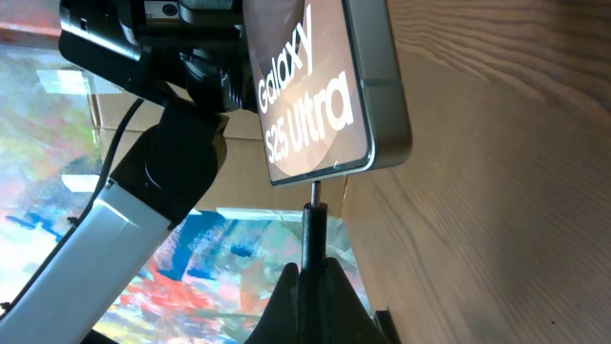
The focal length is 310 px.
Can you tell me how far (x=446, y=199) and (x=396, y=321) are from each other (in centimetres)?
23.0

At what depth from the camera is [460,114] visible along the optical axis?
1.146 feet

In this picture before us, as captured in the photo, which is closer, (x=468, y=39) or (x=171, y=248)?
(x=468, y=39)

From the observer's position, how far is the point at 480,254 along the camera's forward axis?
0.304 m

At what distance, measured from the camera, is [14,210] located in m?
0.798

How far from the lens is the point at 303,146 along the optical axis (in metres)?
0.080

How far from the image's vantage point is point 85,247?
220mm

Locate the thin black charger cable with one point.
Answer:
[312,215]

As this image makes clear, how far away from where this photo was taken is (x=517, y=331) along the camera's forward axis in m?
0.255

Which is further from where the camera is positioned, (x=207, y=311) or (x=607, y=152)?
(x=207, y=311)

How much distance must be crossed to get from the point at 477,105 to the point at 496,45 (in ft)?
0.193

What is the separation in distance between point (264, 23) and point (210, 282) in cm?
100.1

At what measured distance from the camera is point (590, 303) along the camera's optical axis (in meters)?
0.201

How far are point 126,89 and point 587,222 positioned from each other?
32.3 centimetres

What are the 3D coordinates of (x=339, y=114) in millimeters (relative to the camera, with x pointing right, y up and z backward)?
(7, 11, -60)

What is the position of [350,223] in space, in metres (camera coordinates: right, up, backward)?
(0.117, -0.129, -0.756)

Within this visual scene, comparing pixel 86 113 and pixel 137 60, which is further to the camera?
pixel 86 113

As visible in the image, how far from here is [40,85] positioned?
65.7cm
